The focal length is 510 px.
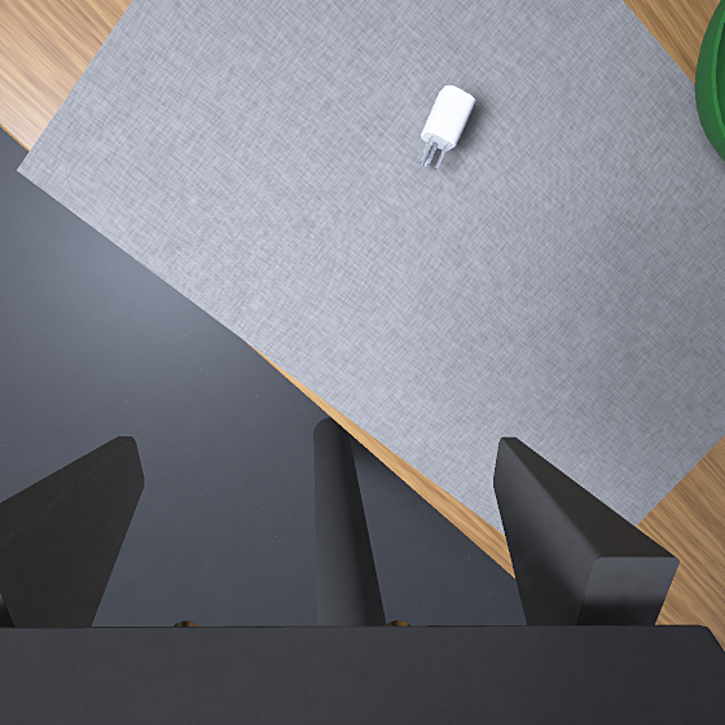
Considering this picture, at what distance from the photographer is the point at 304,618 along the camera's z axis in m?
1.447

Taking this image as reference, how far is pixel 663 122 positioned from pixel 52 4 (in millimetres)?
458

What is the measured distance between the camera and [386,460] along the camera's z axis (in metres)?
0.458

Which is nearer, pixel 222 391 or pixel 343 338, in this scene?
pixel 343 338

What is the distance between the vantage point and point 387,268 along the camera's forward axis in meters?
0.415

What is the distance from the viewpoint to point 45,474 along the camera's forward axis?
4.171 ft

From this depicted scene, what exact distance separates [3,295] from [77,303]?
0.158 m

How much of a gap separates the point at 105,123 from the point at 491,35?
290 mm

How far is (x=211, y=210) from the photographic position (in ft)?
1.283

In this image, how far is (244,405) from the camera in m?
1.280

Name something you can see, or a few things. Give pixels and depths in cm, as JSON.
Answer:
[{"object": "charger", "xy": [446, 122], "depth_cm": 36.2}]

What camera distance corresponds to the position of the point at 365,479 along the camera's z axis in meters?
1.362

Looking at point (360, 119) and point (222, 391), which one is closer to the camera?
point (360, 119)

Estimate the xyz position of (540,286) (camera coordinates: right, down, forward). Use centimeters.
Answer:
(15.0, -6.4, 43.2)

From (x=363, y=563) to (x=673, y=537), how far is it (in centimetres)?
40.1

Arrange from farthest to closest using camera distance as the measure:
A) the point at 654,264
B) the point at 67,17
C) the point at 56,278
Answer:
the point at 56,278 > the point at 654,264 > the point at 67,17

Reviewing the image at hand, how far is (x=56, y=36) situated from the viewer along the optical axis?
355mm

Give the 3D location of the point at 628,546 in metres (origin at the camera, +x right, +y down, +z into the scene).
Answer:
(0.045, 0.031, 0.086)
